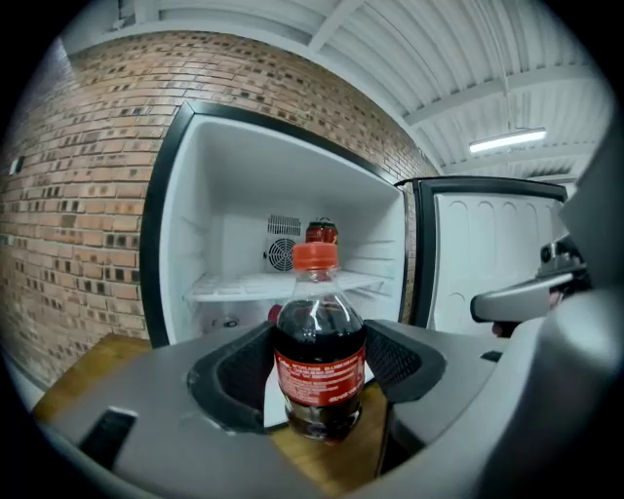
The surface at [198, 153] has a depth from the camera of 130 millimetres.
Relative to the camera, the cola bottle at [320, 341] sits at a depth of 79 millimetres.
The estimated depth of the surface at [214, 183] from the camera is 230 millimetres.
The z-distance from the camera to the surface at [377, 150] is 929 millimetres.
Of the surface at [403, 161] and the surface at [196, 241], the one in front from the camera's view is the surface at [196, 241].
